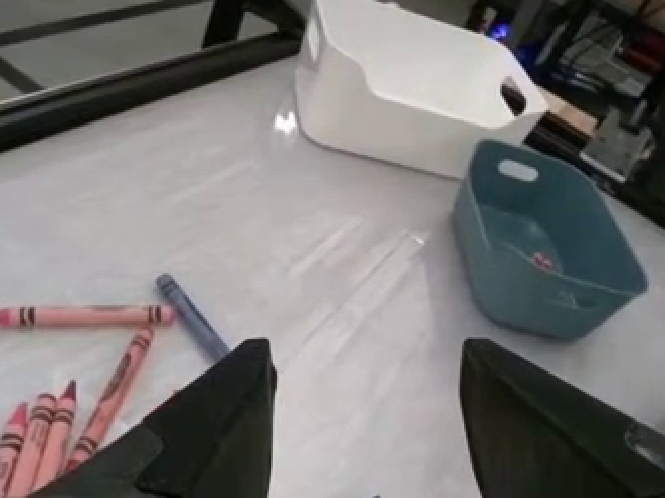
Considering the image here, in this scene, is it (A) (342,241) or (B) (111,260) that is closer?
(B) (111,260)

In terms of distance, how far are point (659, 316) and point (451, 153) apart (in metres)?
0.213

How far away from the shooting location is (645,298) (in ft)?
1.786

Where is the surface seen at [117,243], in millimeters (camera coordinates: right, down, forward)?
(-121, -3, 360)

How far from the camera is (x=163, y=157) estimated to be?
439 millimetres

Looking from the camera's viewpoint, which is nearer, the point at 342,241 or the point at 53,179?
the point at 53,179

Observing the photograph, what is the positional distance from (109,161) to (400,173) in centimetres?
24.1

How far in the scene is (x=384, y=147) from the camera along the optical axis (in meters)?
0.530

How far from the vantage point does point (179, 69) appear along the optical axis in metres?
0.514

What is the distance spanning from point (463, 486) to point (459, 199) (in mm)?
241

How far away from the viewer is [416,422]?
1.129 ft

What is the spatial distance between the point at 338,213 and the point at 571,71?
2651mm

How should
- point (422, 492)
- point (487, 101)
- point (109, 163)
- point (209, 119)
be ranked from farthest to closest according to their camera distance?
point (487, 101) → point (209, 119) → point (109, 163) → point (422, 492)

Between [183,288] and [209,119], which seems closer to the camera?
[183,288]

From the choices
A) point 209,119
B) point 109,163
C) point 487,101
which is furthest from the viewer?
point 487,101

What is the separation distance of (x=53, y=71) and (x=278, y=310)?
1.740 metres

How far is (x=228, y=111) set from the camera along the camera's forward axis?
20.34 inches

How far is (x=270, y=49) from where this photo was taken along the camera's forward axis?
0.600 meters

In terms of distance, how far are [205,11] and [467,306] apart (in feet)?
7.884

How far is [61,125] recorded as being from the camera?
414mm

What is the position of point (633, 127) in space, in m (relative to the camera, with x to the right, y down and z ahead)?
(0.330, -0.133, 0.727)

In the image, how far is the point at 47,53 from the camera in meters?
1.897

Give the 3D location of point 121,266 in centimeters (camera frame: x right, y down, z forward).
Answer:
(-11.5, 0.9, 34.8)
